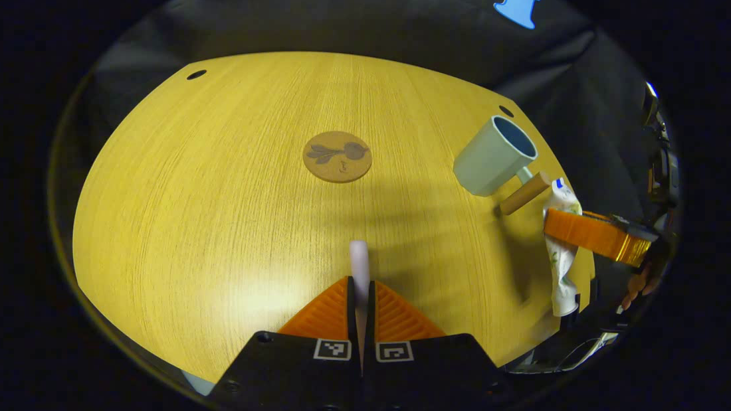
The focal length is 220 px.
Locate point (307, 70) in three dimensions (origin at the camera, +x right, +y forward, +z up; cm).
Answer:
(-12.6, 35.9, 33.1)

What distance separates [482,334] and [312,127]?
36.1cm

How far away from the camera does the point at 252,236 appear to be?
0.18 metres

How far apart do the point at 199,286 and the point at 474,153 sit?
0.33 metres

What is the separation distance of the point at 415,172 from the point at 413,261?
124mm

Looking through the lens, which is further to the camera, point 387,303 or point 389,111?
point 389,111

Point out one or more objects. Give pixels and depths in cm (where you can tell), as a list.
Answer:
- yellow wooden table [218,194]: 19.2 cm
- round brown coaster [337,156]: 24.4 cm
- wooden handle [524,193]: 18.3 cm
- toothbrush [359,262]: 14.3 cm
- white toothpaste [563,247]
- pale blue cup [496,155]: 19.0 cm

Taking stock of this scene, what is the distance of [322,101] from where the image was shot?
0.30 meters

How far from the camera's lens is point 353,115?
0.969 feet

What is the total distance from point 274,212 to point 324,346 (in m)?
0.16

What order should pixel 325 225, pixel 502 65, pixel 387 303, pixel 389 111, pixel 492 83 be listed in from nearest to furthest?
1. pixel 387 303
2. pixel 325 225
3. pixel 389 111
4. pixel 502 65
5. pixel 492 83

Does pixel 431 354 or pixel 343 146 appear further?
pixel 343 146

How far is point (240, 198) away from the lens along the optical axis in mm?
196

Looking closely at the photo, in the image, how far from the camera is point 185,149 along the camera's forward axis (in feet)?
0.69

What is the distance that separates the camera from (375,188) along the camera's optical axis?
9.18 inches

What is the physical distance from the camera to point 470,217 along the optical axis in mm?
234

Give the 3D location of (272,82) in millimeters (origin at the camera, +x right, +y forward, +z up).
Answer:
(-179, 317, 267)

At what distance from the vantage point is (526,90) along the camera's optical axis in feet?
1.40
